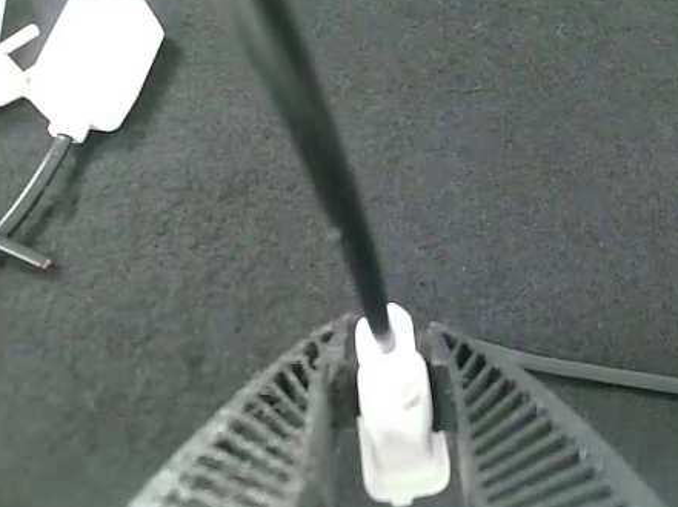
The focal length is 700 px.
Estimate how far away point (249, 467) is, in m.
0.09
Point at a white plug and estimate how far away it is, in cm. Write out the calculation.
Position in the image: (395, 414)
Edges: (359, 409), (431, 401)
Size in the image = √((431 − 359)² + (409 − 401)²) = 72 px
Actual size ≈ 1.2 cm
Distance = focal length × actual size / size in the image = 700 × 1.2 / 72 = 11.7 cm
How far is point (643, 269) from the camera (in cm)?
22.2
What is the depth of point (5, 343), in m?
0.22
